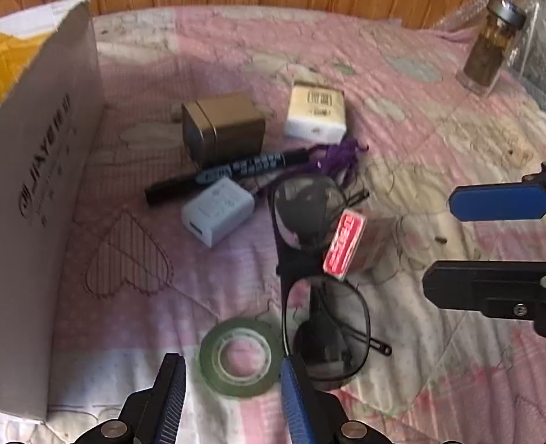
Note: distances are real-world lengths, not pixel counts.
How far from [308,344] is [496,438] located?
0.167 m

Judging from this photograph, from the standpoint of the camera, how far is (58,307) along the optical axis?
0.188 meters

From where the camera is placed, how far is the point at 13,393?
0.114 m

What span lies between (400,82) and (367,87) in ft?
0.249

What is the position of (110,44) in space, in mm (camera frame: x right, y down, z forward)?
(-213, -258, 401)

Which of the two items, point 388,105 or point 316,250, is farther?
point 388,105

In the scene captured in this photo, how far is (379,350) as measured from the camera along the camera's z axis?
0.207 metres

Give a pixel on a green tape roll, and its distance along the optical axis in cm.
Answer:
(236, 361), 18.9 cm

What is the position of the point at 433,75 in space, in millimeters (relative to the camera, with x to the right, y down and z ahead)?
(265, -246, 491)

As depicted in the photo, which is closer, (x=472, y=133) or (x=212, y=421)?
(x=212, y=421)

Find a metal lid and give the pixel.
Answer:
[507,12]

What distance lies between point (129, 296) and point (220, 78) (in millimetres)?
264

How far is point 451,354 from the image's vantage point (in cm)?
21.3

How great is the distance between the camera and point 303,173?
283 mm

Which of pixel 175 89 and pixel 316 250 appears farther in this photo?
pixel 175 89

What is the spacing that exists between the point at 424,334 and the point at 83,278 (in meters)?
0.239

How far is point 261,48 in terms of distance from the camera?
42.6 centimetres

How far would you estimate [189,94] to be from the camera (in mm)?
338

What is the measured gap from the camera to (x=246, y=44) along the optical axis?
42.9 centimetres
